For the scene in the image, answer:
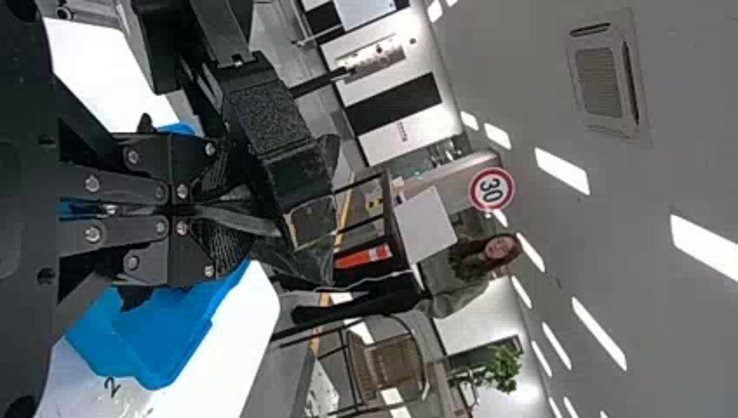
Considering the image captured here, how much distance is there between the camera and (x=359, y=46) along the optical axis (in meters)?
7.19

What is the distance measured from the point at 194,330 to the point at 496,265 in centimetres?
227.2

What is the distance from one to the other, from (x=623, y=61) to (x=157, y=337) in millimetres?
3067

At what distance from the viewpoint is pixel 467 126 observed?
7851 millimetres

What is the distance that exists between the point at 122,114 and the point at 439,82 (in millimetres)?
7649

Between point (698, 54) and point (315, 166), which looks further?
point (698, 54)

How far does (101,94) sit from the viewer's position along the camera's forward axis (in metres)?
0.52

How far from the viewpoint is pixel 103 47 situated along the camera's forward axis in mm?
552

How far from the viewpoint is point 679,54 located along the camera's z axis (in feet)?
6.90

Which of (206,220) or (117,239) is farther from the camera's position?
(206,220)

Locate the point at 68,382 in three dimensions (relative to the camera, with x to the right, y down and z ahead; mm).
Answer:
(-289, 165, 354)

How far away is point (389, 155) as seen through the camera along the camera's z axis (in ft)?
25.78

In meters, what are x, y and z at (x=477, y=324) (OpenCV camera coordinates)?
(2.375, 2.717, 8.715)

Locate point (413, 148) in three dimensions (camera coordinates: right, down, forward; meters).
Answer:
(0.804, -1.223, 7.927)

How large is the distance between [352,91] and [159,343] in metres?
7.42

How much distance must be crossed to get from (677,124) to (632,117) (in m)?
0.38

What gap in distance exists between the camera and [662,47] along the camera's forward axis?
86.97 inches

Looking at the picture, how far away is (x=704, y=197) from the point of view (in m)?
2.30

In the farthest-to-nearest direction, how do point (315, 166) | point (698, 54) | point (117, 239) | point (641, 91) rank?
1. point (641, 91)
2. point (698, 54)
3. point (315, 166)
4. point (117, 239)

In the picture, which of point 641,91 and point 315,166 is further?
point 641,91

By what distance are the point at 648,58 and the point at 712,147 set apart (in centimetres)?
66.7

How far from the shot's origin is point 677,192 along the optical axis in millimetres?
2531

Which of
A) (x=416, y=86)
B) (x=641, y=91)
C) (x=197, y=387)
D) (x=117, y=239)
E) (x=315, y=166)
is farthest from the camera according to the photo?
(x=416, y=86)
